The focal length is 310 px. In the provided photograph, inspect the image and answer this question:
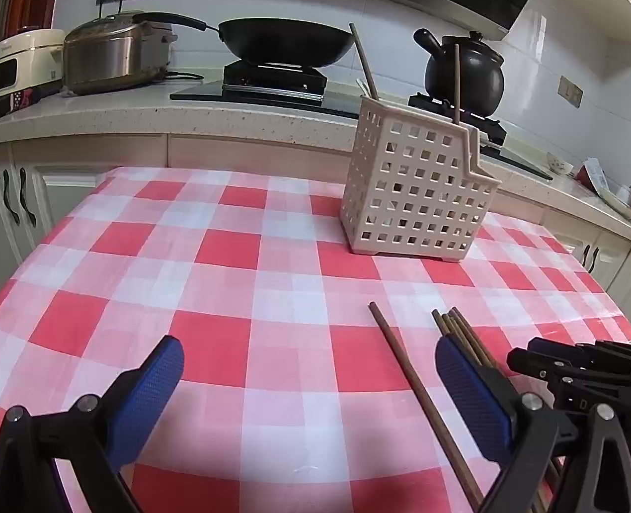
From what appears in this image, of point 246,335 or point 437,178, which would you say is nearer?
point 246,335

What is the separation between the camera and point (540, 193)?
0.465m

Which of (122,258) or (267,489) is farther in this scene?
(122,258)

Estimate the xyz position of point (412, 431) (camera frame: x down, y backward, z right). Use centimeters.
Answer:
(10.5, -15.7, 5.8)

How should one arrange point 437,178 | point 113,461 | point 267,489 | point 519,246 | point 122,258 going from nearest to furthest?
point 113,461
point 267,489
point 122,258
point 437,178
point 519,246

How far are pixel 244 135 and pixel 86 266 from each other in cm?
26.5

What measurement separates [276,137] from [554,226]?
62.1cm

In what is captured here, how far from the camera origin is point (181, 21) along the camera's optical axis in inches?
18.45

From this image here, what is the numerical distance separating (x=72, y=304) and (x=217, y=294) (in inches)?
4.76

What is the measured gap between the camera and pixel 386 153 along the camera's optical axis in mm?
244

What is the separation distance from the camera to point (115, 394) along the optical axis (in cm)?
7.0

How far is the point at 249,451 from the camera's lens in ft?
0.440

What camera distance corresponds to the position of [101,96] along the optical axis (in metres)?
0.464

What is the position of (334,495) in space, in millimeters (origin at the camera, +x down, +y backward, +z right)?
(121, -121, 10)

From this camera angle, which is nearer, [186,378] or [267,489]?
[267,489]

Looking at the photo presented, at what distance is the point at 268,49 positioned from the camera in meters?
0.500

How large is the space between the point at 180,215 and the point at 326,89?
737 millimetres

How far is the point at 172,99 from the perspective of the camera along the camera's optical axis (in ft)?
1.336

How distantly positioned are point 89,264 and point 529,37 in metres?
1.427

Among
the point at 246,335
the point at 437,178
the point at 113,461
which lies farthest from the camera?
the point at 437,178

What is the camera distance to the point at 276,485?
0.396 feet

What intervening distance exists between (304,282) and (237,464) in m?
0.158

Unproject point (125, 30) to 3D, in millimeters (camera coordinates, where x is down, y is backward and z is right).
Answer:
(-491, -432, -411)
